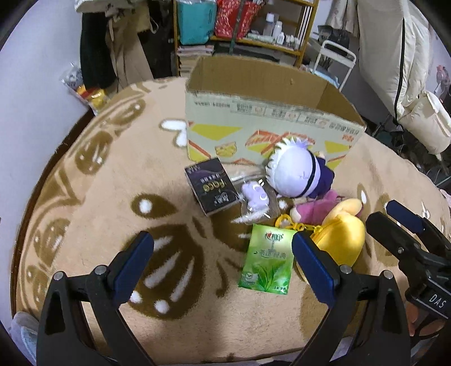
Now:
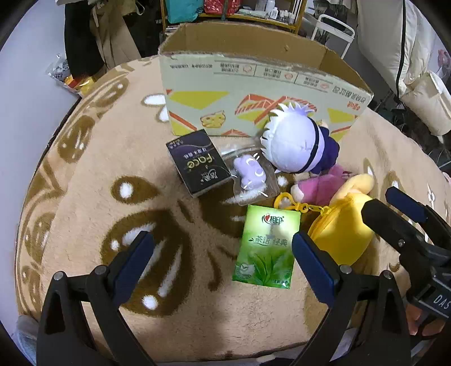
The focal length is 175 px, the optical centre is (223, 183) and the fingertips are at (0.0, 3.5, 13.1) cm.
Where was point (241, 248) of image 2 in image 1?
[247, 260]
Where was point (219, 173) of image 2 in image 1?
[230, 196]
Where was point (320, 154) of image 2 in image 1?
[316, 181]
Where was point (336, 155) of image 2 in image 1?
[331, 182]
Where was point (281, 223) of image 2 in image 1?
[280, 239]
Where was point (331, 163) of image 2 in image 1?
[326, 188]
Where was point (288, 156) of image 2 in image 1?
[288, 183]
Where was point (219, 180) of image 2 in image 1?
[229, 202]
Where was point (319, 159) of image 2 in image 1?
[315, 186]
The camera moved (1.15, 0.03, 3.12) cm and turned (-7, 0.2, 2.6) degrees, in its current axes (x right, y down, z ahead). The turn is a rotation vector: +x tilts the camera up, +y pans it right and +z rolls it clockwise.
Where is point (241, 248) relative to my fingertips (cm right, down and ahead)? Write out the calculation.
Match in image 1: (247, 260)
Lens distortion: too large to triangulate
Depth ≈ 14.6 cm
Right of the camera ≈ 1.7 cm
Down from the camera ≈ 5.7 cm
From the fingertips = (right, down, depth) - fingertips = (1.7, 5.7, 14.6) - (0.0, 3.5, 13.1) = (1.7, 2.2, 1.5) cm
Between the fingers? no
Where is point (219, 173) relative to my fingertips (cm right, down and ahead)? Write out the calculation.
Match in image 1: (230, 196)
Lens distortion: small
Without the rotation = (230, 196) rotated by (7, -0.2, -2.6) degrees = (229, 174)
Parallax in x = 229 - 219 = 10 px
Pixels from centre = 229 - 223 = 6 px
Depth = (focal length * move right - pixels from centre * move ahead) / parallax = (175 * 1.15 - 6 * 3.12) / 10 = (201.25 - 18.72) / 10 = 182.53 / 10 = 18.3 cm
Right of the camera = (x - centre x) * depth / focal length = (219 - 223) * 18.3 / 175 = -0.4 cm
Down from the camera = (y - centre y) * depth / focal length = (173 - 183) * 18.3 / 175 = -1.0 cm
From the fingertips = (right, down, depth) - fingertips = (-0.4, -1.0, 18.3) - (0.0, 3.5, 13.1) = (-0.4, -4.5, 5.2) cm
Between the fingers? no
